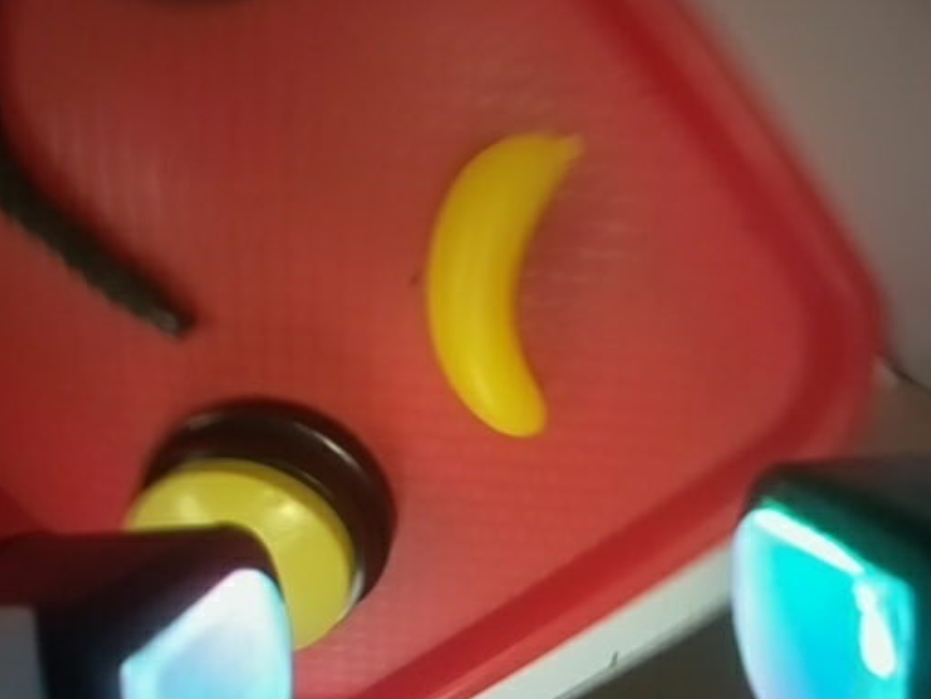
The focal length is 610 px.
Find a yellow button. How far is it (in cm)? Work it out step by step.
Pixel: (251, 497)
Opposite edges: (170, 472), (353, 604)
Size in pixels = sqrt((353 - 170)^2 + (604 - 472)^2) = 226 px
Actual size: about 6.5 cm
Distance from the camera = focal length * actual size / size in pixels = 610 * 6.5 / 226 = 17.5 cm
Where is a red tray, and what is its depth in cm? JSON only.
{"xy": [268, 137], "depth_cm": 17.1}
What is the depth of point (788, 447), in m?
0.194
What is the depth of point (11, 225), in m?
0.175
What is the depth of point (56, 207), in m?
0.174
